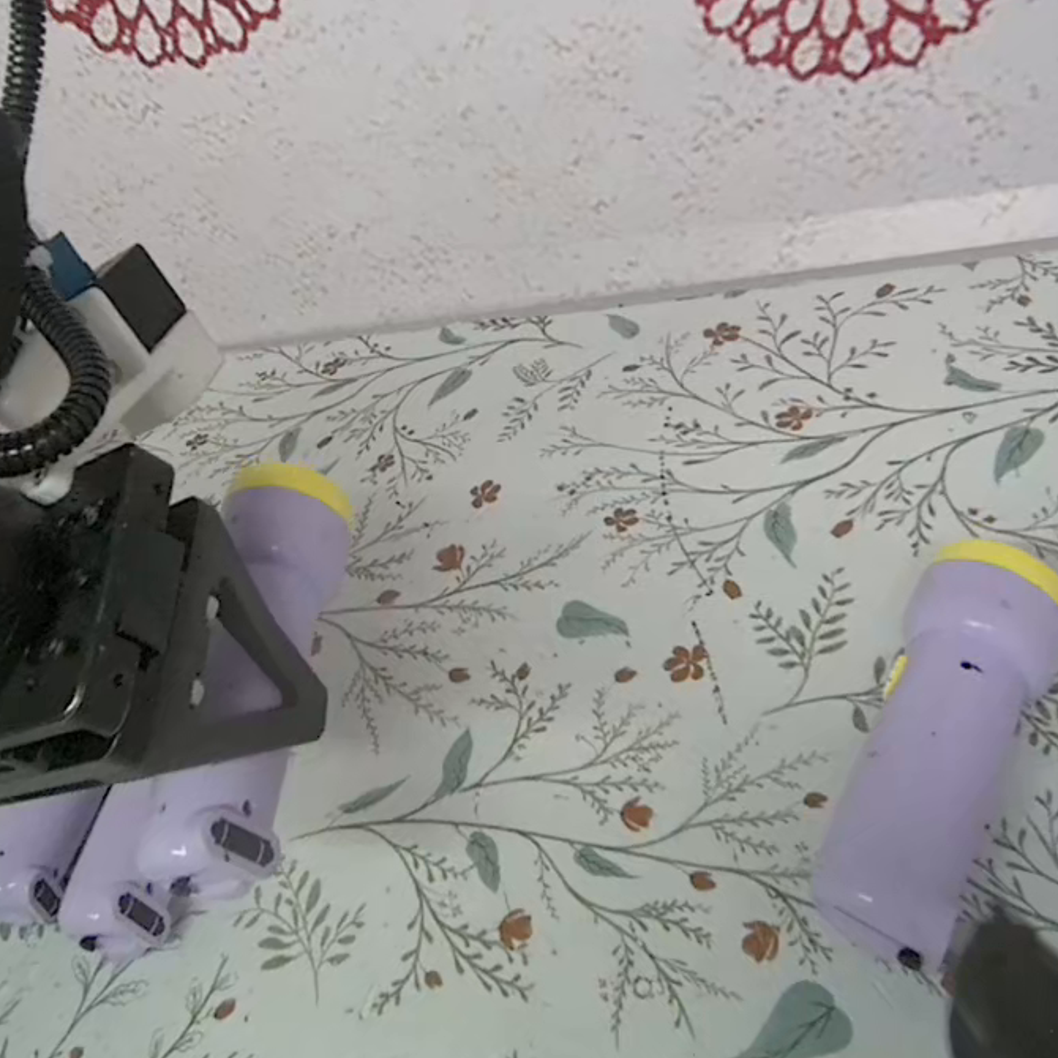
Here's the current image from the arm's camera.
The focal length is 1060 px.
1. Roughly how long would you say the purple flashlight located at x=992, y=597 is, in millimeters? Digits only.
124
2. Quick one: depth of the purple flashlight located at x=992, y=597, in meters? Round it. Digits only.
0.33
